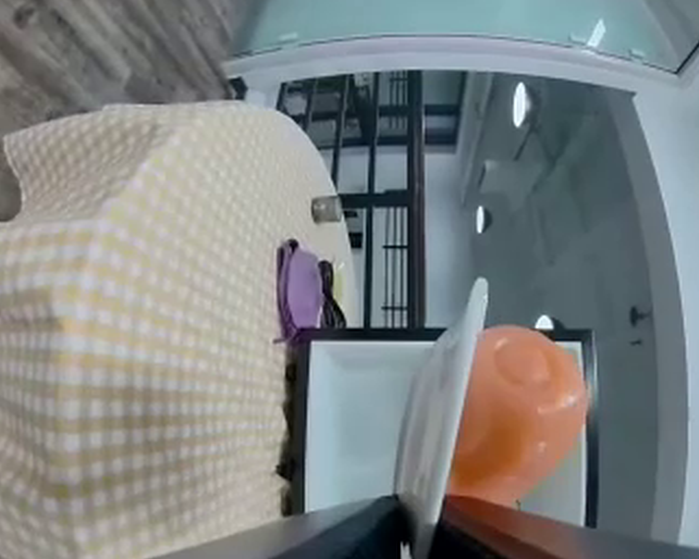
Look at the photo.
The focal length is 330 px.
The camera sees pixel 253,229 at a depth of 16.8 in.
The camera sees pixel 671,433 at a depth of 34.3 in.
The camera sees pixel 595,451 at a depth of 12.9 in.
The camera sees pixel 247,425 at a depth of 14.5 in.
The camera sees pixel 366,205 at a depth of 56.3 in.
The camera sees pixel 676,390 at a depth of 35.4 in.
